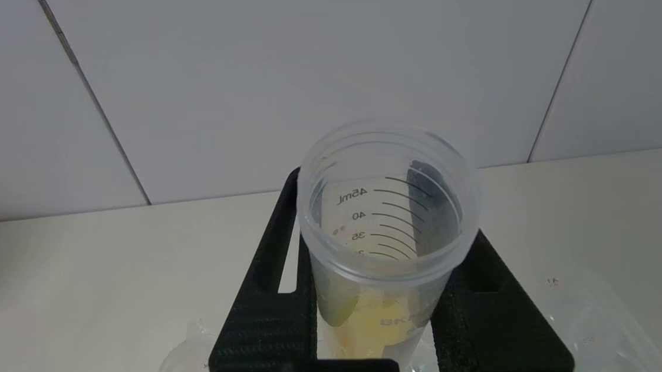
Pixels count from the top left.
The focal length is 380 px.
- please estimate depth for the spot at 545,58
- 32.5 cm
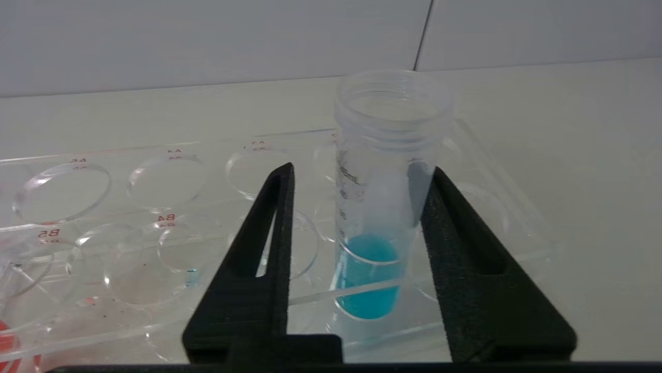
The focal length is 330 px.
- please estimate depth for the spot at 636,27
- 37.8 cm
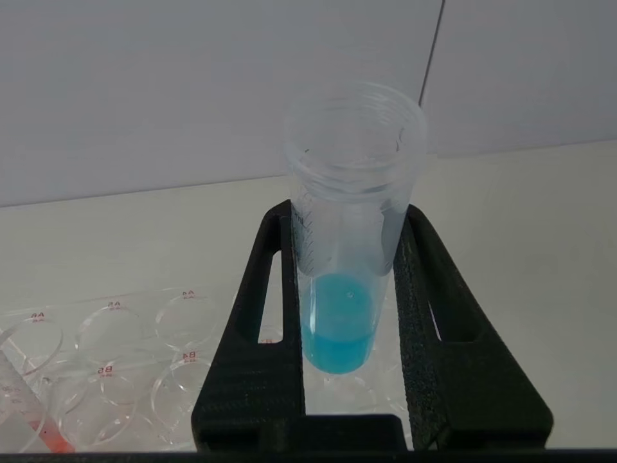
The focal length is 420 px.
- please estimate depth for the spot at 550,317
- 30.5 cm
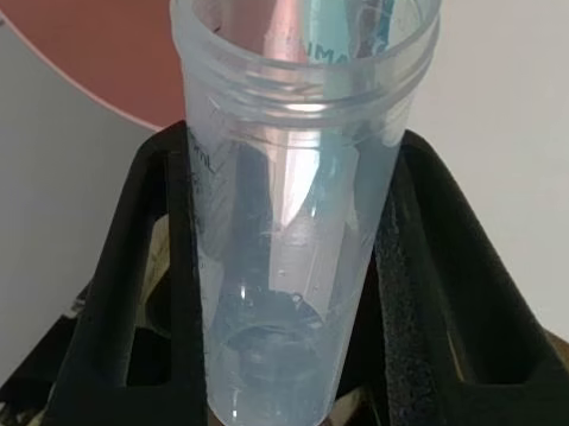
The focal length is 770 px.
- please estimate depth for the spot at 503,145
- 30.5 cm
